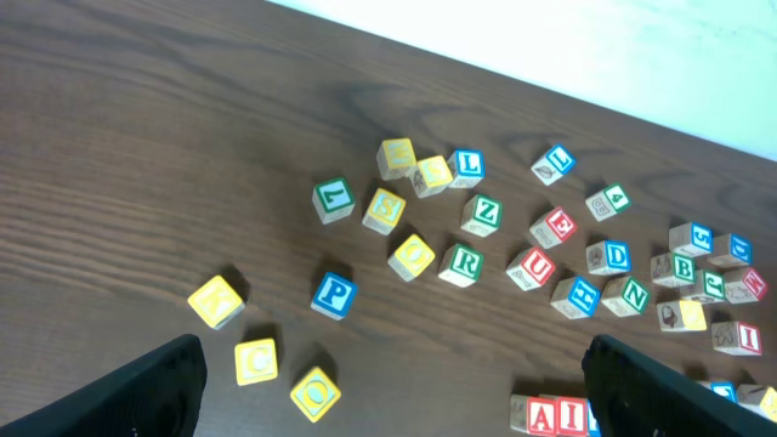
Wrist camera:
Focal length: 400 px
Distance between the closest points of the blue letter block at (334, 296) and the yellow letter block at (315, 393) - 4.1 cm
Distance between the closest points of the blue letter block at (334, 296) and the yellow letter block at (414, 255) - 4.4 cm
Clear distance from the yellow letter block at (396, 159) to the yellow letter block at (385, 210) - 2.4 cm
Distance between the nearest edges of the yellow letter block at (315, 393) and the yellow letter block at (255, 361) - 1.6 cm
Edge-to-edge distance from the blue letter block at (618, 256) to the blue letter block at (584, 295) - 3.6 cm
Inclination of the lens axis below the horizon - 66°
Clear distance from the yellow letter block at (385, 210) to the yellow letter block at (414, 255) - 1.8 cm
